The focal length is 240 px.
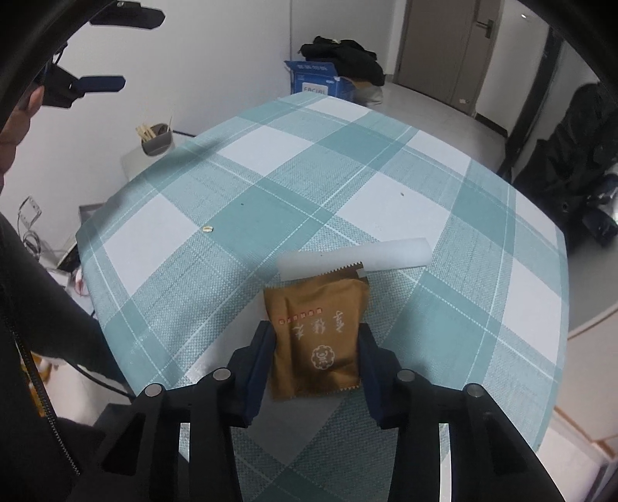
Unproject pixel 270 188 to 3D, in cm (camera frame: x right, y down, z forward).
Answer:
(-3.6, -6.3, 17.8)

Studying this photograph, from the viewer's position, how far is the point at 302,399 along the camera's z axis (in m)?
0.105

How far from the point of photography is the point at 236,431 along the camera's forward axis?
0.094 metres

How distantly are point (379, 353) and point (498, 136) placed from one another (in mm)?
2341

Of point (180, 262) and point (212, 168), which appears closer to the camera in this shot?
point (180, 262)

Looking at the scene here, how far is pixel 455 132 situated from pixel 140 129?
1.708 meters

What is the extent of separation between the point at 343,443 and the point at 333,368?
0.041 metres

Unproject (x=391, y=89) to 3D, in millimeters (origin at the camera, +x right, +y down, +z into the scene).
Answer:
(669, -1580, 1586)

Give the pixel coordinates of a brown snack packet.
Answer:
[315,332]

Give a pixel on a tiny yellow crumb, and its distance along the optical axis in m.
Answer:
[207, 229], 0.157 m

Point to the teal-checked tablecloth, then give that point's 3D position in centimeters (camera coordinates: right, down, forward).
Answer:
(270, 174), at (-3.7, -7.9, 18.7)

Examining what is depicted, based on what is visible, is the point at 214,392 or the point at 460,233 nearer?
the point at 214,392

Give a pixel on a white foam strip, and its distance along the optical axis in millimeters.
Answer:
(382, 255), 145 millimeters

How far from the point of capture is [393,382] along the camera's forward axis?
72mm

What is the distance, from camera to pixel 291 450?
0.091m

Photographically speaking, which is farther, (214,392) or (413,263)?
(413,263)

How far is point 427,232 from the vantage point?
0.527ft

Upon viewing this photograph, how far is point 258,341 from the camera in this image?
9.4 centimetres

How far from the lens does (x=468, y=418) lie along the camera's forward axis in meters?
0.051

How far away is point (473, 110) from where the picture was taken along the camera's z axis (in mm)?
1441

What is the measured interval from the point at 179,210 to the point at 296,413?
0.168m
